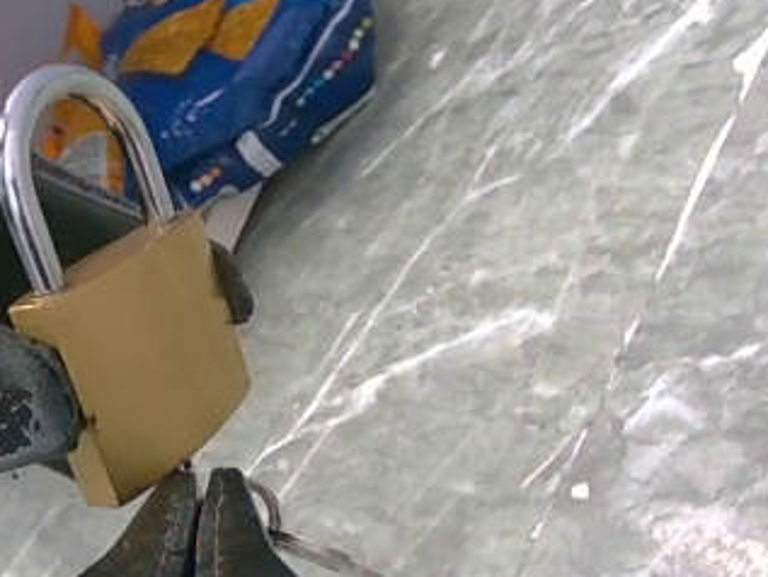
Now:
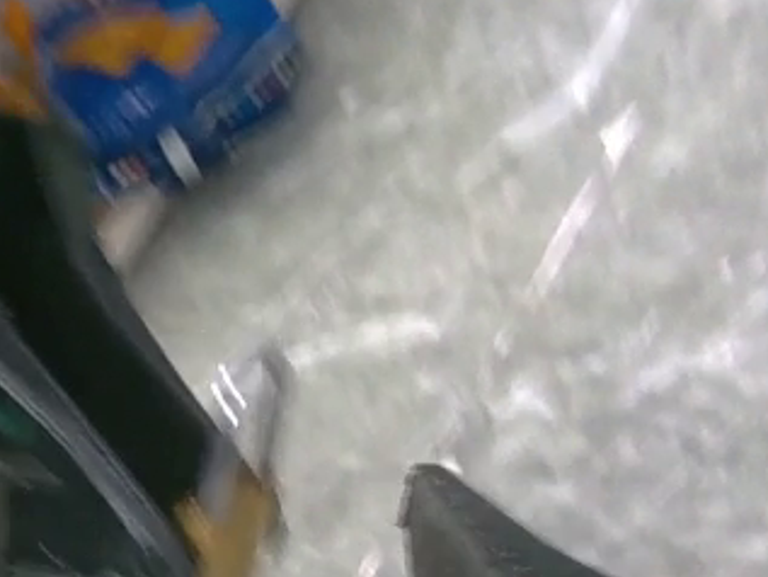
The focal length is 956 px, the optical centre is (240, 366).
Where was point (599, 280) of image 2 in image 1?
[745, 242]
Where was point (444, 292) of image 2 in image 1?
[556, 271]
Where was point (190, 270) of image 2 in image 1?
[279, 270]
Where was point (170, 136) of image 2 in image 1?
[238, 127]
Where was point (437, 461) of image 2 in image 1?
[561, 484]
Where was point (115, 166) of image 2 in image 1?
[189, 174]
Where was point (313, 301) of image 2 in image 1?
[410, 295]
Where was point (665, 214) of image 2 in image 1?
out of view
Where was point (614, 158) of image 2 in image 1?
[752, 87]
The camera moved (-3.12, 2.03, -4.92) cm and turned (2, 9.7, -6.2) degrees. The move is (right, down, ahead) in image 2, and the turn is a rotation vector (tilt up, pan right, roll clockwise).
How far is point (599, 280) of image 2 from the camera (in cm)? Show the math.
Same point in image 1: (745, 242)
Lens distortion: small
Corrected for the turn = (745, 242) rotated by (-2, -9.7, 6.2) degrees = (560, 326)
Disparity in y = 326 - 280 = 46 px
Pixels from centre = 326 - 366 = -40 px
Depth = (focal length × move down - pixels from centre × move ahead) / disparity = (956 × 2.03 - (-40) × (-4.92)) / 46 = (1940.68 - 196.8) / 46 = 1743.88 / 46 = 37.9 cm
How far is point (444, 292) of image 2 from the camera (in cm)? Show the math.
Same point in image 1: (556, 271)
Lens distortion: small
Corrected for the turn = (556, 271) rotated by (-2, -9.7, 6.2) degrees = (390, 332)
Disparity in x = 390 - 444 = -54 px
Pixels from centre = 390 - 240 = 150 px
Depth = (focal length × move right - pixels from centre × move ahead) / disparity = (956 × (-3.12) - 150 × (-4.92)) / (-54) = (-2982.72 - (-738)) / (-54) = -2244.72 / (-54) = 41.6 cm
